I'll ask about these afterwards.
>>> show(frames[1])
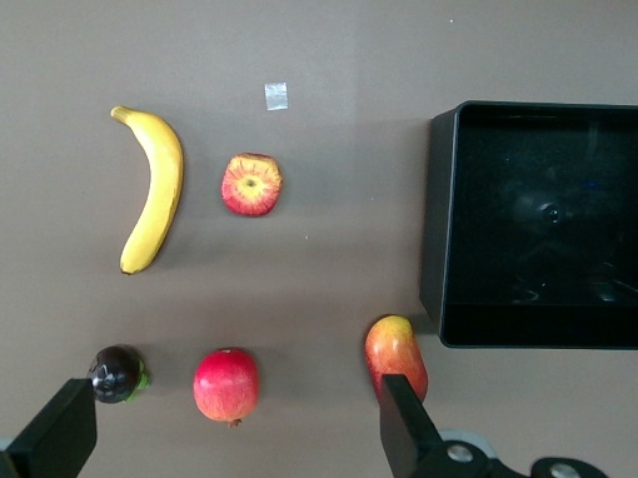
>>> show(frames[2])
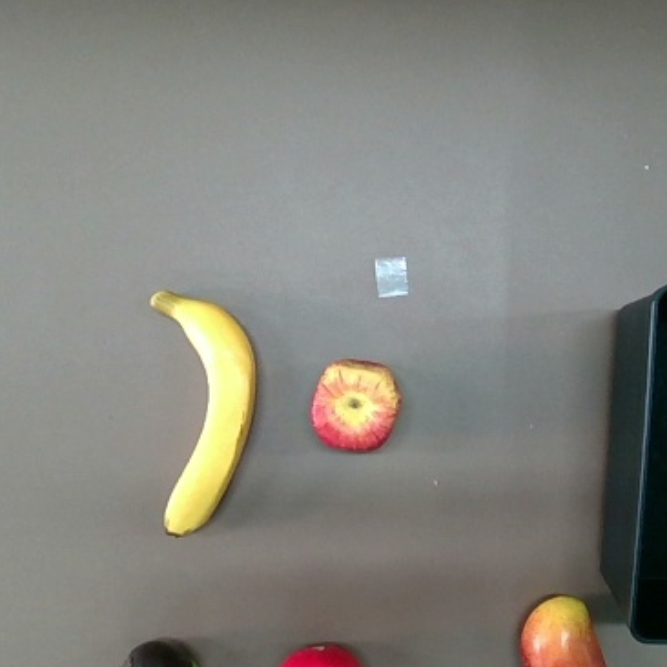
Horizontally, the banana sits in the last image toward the left.
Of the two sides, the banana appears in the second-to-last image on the left.
